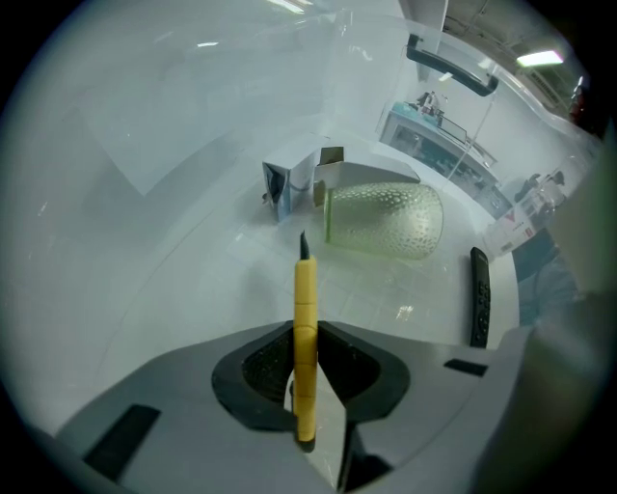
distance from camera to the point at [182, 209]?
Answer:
Approximately 5.2 in.
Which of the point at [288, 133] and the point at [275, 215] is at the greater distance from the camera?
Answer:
The point at [288, 133].
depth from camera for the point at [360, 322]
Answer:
Approximately 4.7 in.
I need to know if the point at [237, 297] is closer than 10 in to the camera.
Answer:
Yes.
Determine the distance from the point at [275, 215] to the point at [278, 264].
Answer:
Approximately 2.4 in.
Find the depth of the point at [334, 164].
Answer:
Approximately 4.8 in.
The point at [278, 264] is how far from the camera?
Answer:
Approximately 5.5 in.
